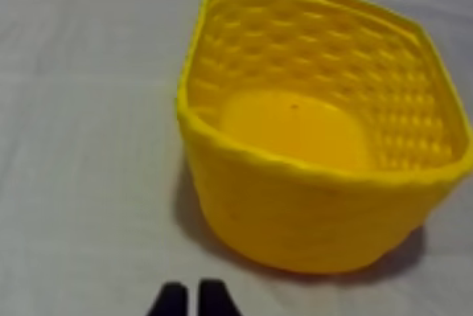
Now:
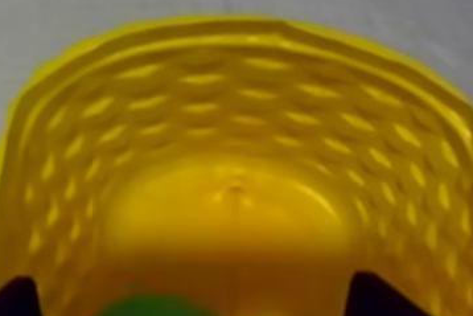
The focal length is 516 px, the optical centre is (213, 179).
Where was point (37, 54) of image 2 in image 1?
[151, 47]
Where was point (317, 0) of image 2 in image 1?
hidden
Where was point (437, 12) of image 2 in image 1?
hidden
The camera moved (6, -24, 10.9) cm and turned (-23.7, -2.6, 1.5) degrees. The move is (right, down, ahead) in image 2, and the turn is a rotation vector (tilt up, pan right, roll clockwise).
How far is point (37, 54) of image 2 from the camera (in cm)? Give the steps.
Match in image 1: (151, 47)
Lens distortion: too large to triangulate
Depth ≈ 29.2 cm
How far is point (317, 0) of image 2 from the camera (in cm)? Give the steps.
Match in image 1: hidden, so can't triangulate
Depth ≈ 32.6 cm
